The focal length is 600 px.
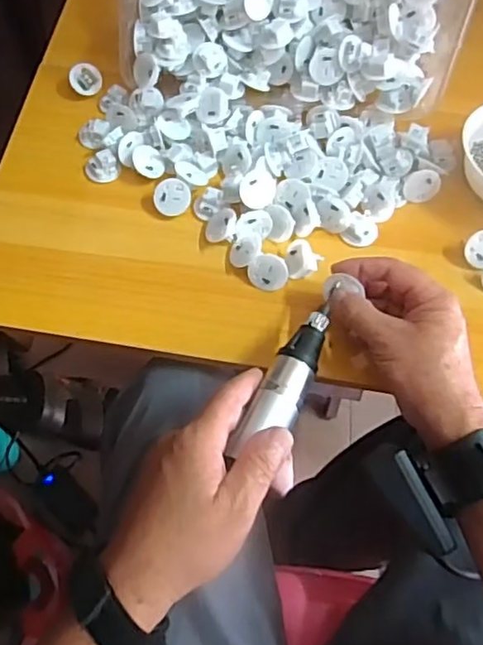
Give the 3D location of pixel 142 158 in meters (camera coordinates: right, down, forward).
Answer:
(-0.092, -0.153, 0.536)

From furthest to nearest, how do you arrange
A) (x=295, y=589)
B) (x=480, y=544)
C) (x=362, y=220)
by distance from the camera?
1. (x=295, y=589)
2. (x=362, y=220)
3. (x=480, y=544)

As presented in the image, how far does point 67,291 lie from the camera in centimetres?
49.7

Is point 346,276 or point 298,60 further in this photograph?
point 298,60

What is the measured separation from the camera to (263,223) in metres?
0.521

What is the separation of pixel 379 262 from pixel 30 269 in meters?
0.285

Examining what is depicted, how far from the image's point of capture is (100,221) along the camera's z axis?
526mm

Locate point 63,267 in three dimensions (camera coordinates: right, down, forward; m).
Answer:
(-0.155, -0.049, 0.504)

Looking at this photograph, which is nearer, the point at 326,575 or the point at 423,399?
the point at 423,399

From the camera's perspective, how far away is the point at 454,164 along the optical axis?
572 mm

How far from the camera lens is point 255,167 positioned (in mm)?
536

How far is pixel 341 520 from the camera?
731 millimetres

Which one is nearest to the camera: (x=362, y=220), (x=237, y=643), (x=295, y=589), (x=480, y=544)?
(x=480, y=544)

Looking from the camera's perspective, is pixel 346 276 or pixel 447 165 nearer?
pixel 346 276

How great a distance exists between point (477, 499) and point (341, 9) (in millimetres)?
435

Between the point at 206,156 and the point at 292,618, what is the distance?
431 millimetres

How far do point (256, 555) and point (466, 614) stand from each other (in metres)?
0.157

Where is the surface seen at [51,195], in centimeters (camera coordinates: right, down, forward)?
(-17.5, -11.8, 52.9)

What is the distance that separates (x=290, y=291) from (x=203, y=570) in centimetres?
24.3

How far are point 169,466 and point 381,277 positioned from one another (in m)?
0.215

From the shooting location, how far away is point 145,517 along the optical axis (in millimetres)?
358

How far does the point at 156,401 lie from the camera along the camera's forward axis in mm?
500

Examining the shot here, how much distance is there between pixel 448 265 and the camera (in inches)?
21.17
